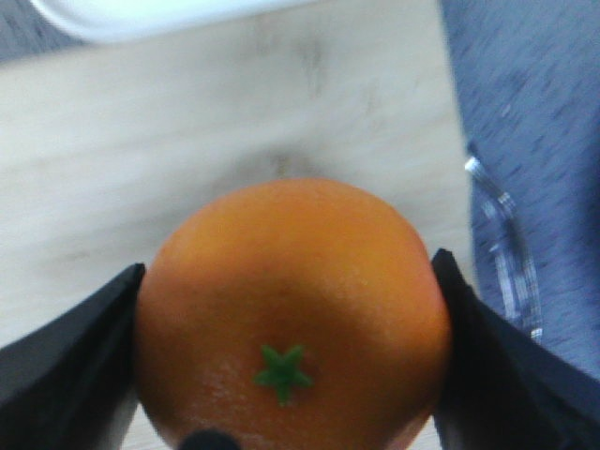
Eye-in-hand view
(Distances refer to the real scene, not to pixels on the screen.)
Question: Distance from the point at column 389, row 414 to the point at column 65, row 135?
Answer: Roughly 6.0 inches

Question: What is the depth value of the point at column 84, row 171?
Answer: Roughly 6.9 inches

Question: Between the point at column 410, row 338 and the point at column 65, row 135, which is at greater depth?
Answer: The point at column 65, row 135

